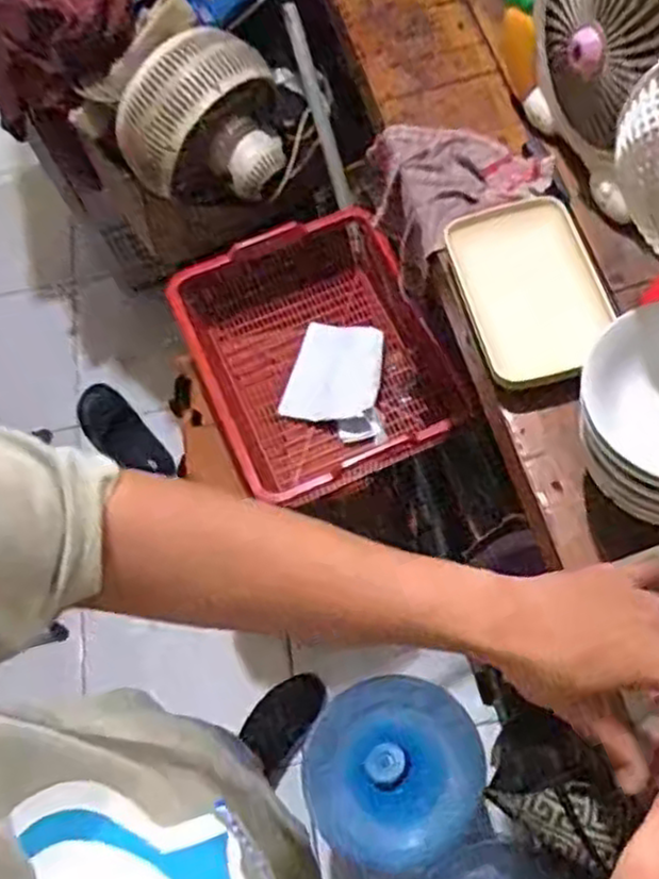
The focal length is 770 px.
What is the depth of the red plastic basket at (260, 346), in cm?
109.2
